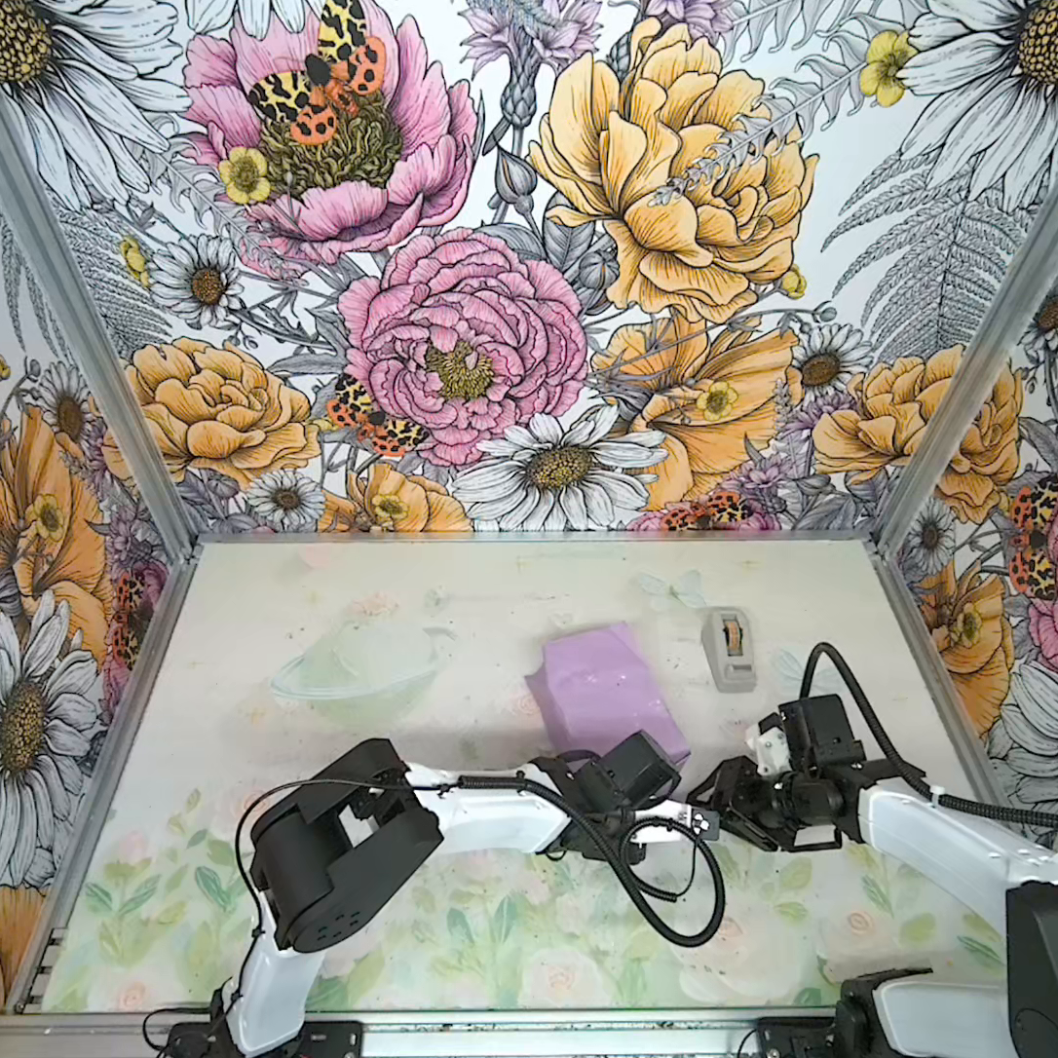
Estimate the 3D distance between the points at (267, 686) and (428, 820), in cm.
62.0
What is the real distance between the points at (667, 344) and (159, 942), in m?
0.984
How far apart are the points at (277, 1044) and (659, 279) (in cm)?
95.3
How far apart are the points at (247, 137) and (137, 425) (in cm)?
44.6
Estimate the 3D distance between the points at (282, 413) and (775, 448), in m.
0.765
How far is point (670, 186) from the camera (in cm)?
87.7
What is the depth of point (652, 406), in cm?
109.9
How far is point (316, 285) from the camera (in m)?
0.961
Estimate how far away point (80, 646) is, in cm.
98.7
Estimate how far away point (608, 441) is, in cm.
114.4
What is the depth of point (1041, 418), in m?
0.941
